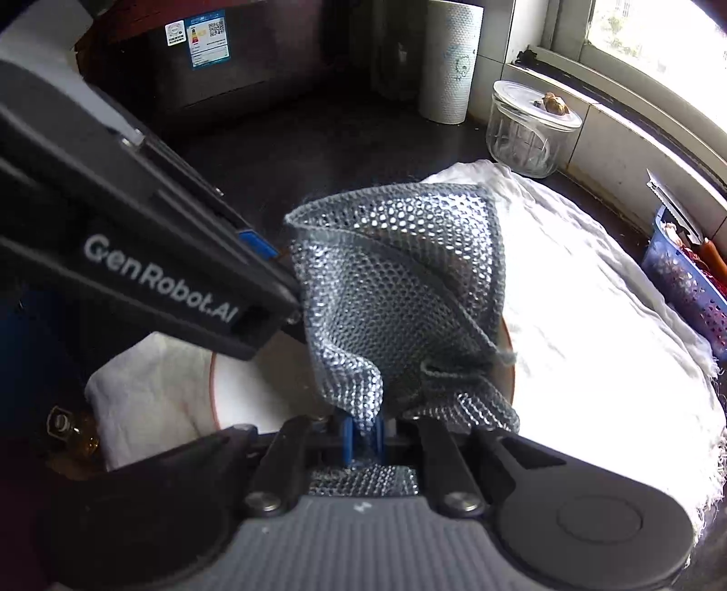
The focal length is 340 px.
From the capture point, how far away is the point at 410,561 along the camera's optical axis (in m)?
0.04

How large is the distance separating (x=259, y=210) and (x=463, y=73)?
1.026 ft

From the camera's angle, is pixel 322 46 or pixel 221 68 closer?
pixel 221 68

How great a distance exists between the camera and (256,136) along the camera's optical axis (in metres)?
0.36

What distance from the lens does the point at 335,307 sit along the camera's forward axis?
106 mm

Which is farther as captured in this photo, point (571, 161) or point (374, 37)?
point (374, 37)

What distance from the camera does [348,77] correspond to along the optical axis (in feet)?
1.42

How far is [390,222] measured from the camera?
99mm

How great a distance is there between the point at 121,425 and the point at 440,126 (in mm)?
464

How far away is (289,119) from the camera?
38.6 cm

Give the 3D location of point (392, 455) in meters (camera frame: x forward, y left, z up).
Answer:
(0.094, -0.008, -0.040)

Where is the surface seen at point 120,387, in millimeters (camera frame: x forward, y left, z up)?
(175, 159, -44)

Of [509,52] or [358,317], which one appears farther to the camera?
[509,52]

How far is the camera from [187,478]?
55mm

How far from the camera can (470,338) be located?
10.8 cm

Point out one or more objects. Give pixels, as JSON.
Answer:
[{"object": "bowl", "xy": [254, 386]}, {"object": "grey mesh dishcloth", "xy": [390, 291]}]

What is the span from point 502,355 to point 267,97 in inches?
16.72
